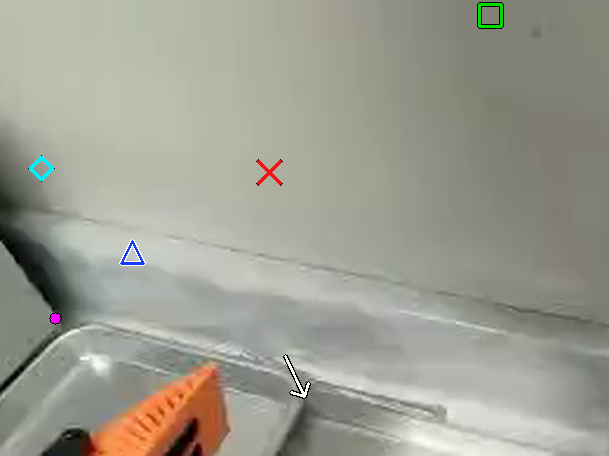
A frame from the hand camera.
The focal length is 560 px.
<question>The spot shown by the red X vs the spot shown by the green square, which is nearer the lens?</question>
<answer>spot shown by the green square</answer>
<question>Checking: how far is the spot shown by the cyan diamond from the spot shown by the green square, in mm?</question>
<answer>393</answer>
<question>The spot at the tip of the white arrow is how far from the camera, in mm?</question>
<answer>469</answer>
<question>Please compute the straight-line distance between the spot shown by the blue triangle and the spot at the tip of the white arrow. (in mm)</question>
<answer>187</answer>
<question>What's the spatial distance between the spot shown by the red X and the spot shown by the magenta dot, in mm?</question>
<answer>256</answer>
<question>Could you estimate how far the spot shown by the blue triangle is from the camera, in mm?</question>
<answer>513</answer>
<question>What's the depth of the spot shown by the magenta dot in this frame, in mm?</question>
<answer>539</answer>
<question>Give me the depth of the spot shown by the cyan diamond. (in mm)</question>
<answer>518</answer>
